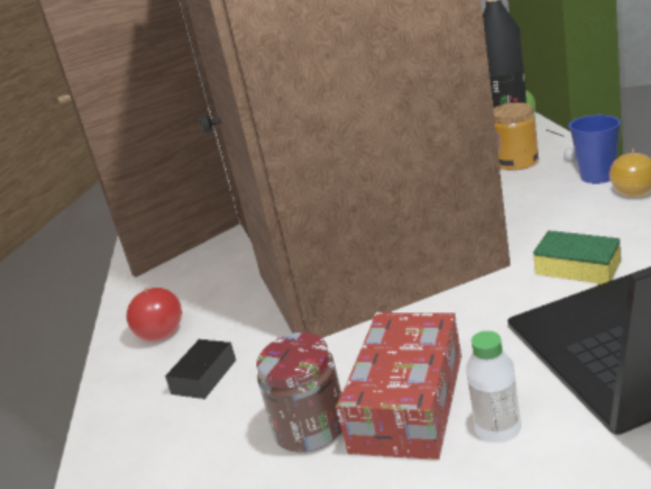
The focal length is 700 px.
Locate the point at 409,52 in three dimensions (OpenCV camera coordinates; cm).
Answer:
(10.3, -23.4, 83.6)

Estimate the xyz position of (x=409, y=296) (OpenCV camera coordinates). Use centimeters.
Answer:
(11.6, 7.0, 97.4)

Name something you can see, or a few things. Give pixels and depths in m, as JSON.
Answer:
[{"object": "box", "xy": [401, 386], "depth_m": 0.737}, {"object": "cup", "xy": [595, 146], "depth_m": 1.140}, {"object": "jar", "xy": [300, 391], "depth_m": 0.737}]

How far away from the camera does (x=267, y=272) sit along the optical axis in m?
1.027

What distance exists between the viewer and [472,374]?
706mm

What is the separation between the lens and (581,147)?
1.157 m

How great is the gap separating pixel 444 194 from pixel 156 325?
432mm

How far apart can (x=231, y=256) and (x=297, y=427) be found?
512 mm

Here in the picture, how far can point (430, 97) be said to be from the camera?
2.848 feet

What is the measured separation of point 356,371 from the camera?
0.775m

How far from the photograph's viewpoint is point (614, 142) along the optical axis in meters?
1.142

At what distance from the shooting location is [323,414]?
29.82 inches

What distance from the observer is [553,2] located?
2.386 metres
